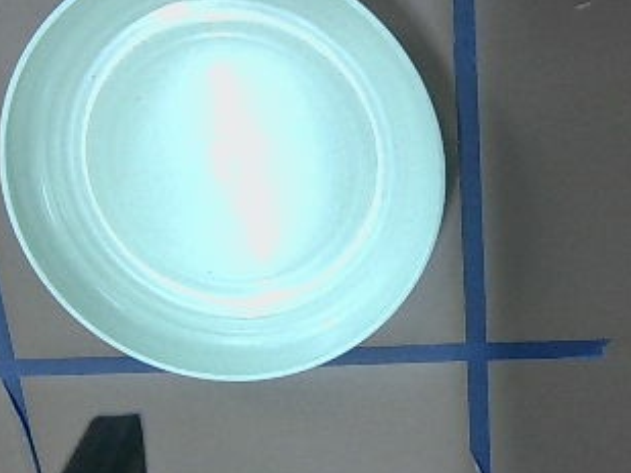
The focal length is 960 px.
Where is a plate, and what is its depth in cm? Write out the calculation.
Location: (225, 155)
Opposite edges: (1, 163), (444, 163)
Span in the image = 444 - 1 = 443 px
True span ≈ 19.6 cm
Depth = focal length × true span / span in the image = 960 × 19.6 / 443 = 42.5 cm
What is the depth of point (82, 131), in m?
0.430
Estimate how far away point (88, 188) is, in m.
0.439
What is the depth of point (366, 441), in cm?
48.4
